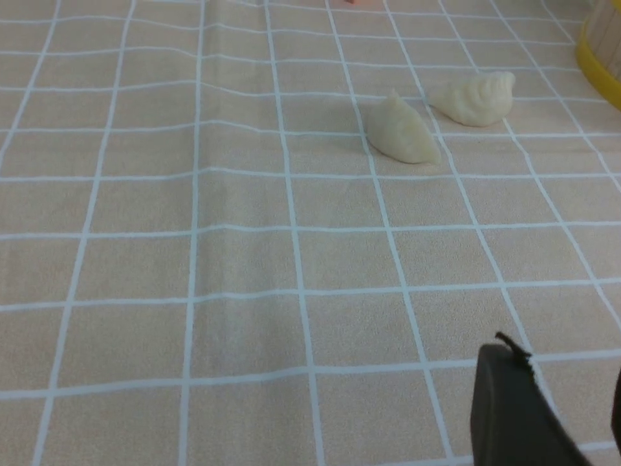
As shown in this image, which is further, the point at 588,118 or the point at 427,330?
the point at 588,118

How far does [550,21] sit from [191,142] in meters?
0.33

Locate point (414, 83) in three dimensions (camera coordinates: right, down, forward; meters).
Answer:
(0.069, -0.100, 0.389)

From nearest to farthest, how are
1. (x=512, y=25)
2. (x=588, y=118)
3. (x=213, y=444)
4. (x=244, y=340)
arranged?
(x=213, y=444) < (x=244, y=340) < (x=588, y=118) < (x=512, y=25)

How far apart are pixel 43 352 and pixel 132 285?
0.140 feet

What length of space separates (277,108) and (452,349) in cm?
18.5

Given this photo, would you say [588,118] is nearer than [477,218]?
No

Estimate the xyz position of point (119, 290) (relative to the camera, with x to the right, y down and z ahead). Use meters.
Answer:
(-0.080, 0.024, 0.252)

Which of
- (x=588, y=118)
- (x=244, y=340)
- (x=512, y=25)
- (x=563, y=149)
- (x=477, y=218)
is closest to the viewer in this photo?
(x=244, y=340)

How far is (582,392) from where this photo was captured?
234 mm

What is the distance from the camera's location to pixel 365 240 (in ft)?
0.93

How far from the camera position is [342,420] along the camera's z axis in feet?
0.71

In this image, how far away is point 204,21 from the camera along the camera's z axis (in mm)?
421

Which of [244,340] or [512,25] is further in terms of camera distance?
[512,25]

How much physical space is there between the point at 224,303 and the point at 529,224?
163 millimetres

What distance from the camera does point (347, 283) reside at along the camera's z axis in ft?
0.87

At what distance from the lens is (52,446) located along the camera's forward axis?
0.20m

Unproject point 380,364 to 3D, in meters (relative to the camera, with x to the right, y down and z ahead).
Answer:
(0.028, 0.054, 0.236)

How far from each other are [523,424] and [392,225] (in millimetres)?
209

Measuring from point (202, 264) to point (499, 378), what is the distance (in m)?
0.19

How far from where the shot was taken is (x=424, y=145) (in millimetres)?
342

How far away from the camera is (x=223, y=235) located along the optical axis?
0.28m

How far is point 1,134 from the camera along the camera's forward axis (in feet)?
1.04
